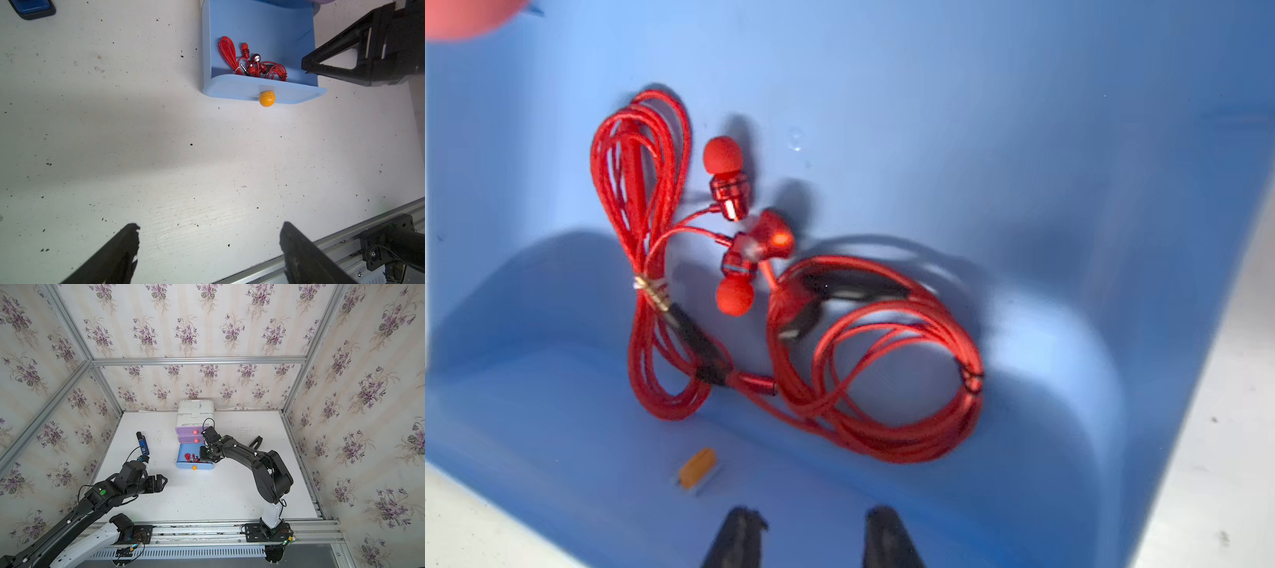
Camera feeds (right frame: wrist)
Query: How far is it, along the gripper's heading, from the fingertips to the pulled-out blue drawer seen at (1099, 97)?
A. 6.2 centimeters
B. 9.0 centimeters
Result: A
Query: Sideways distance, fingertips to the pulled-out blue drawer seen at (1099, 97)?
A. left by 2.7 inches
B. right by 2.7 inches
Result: B
